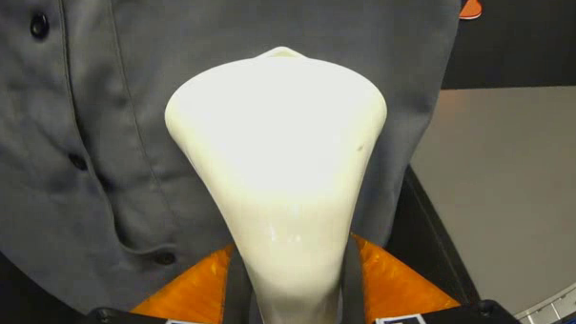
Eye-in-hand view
Give the depth of the spot at (86, 33) relative to the camera. [centimetres] Digits only.
13.1

Need depth of the spot at (309, 245) from the camera. [centimetres] Digits only.
11.9

does the camera sit more than 30 centimetres from the spot at (123, 40)
No.

